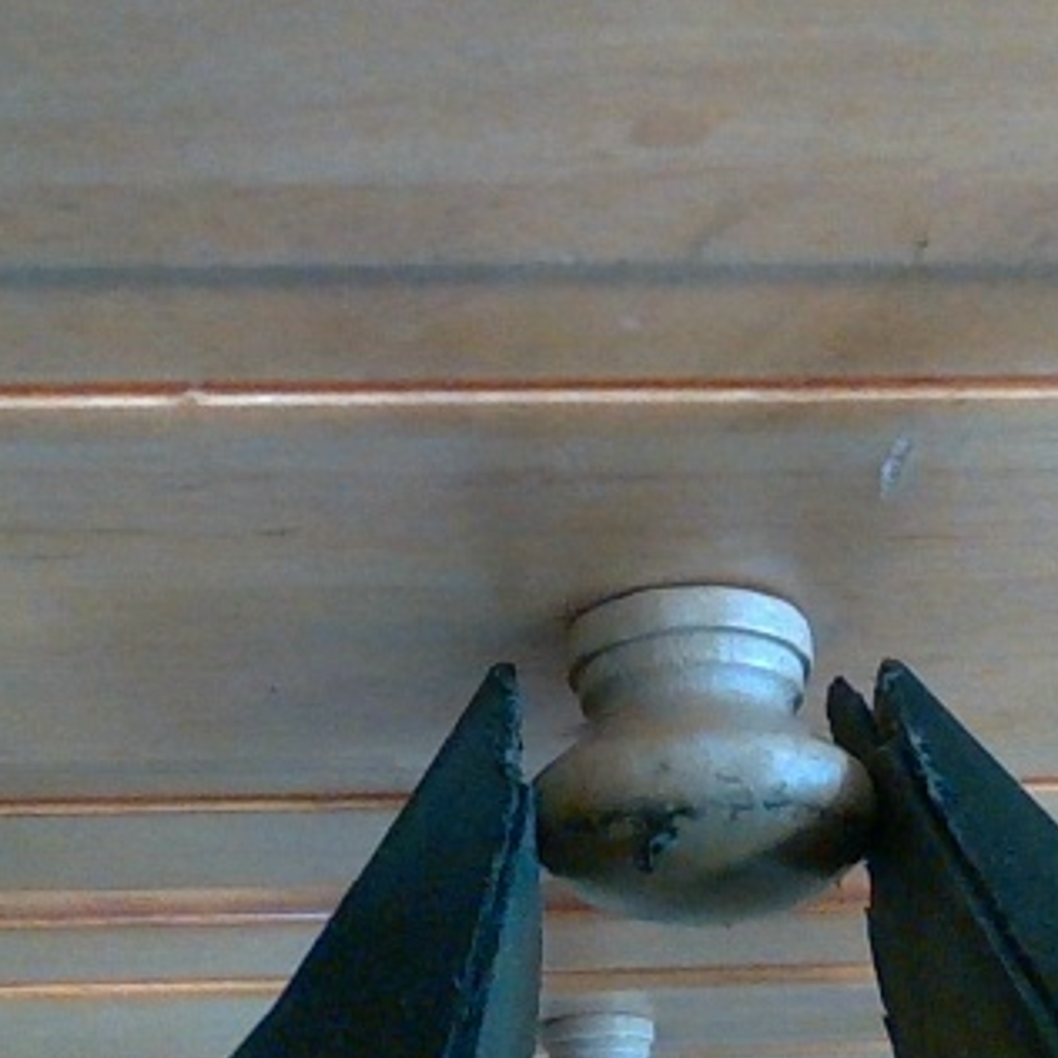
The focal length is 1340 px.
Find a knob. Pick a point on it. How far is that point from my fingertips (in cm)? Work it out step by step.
Where the fingertips would meet: pixel (660, 700), depth ≈ 10.0 cm
Knob: pixel (701, 778), depth ≈ 8.4 cm
Ahead = object depth - fingertip depth = 8.4 - 10.0 = -1.6 cm
Right of the fingertips ≈ 0.1 cm
Down from the fingertips ≈ 0.1 cm
Distance = sqrt(ahead^2 + right^2 + down^2) = sqrt((-1.6)^2 + 0.1^2 + 0.1^2) = 1.6 cm
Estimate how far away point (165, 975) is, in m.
0.178
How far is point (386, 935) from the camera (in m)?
0.070
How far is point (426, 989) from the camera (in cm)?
6.7
